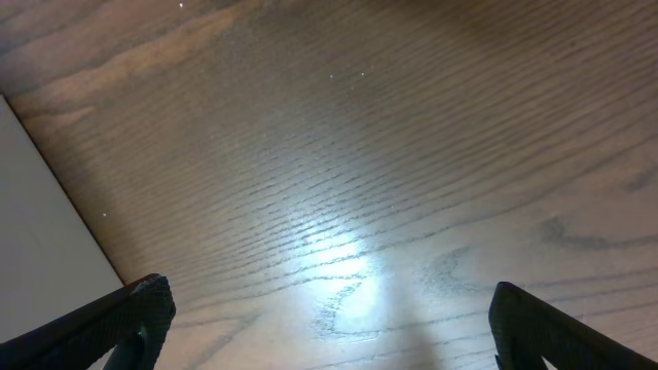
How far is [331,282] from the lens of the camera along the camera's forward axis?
9.44 inches

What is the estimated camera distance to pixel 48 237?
213 mm

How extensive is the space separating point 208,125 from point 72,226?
0.124m

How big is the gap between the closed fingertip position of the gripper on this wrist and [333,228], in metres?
0.131

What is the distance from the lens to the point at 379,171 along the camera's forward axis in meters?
0.210

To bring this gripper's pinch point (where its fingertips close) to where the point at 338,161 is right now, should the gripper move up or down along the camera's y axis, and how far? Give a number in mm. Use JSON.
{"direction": "up", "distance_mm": 48}

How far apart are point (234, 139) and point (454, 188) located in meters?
0.142

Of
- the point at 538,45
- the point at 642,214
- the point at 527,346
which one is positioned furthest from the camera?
the point at 642,214

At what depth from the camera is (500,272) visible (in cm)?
22.6

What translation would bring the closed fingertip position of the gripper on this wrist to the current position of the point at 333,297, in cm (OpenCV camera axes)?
(0.6, 4.9, 14.9)

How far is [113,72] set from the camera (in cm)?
20.4

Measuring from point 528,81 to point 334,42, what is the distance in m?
0.111

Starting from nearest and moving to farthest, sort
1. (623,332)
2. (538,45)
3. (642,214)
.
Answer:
(538,45) < (642,214) < (623,332)

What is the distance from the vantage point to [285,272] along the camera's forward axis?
0.790ft

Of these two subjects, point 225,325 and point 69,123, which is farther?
point 225,325

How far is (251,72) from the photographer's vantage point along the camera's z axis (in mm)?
197

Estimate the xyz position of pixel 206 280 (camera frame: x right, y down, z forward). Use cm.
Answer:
(-9.0, 7.2, 24.9)

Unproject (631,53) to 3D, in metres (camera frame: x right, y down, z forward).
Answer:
(0.163, -0.069, 0.177)

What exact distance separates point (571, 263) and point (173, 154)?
0.272 meters

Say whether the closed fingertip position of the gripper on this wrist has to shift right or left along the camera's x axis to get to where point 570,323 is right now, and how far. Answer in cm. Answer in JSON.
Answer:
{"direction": "right", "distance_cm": 5.1}

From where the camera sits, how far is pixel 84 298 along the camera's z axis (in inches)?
8.73

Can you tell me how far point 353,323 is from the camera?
25.0 cm

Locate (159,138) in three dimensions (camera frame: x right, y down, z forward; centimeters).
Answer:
(-10.8, -2.9, 21.6)

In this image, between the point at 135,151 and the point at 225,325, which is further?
the point at 225,325

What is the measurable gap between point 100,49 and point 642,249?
0.360 m

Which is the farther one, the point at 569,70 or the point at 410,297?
the point at 410,297

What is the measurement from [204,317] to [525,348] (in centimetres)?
23.9
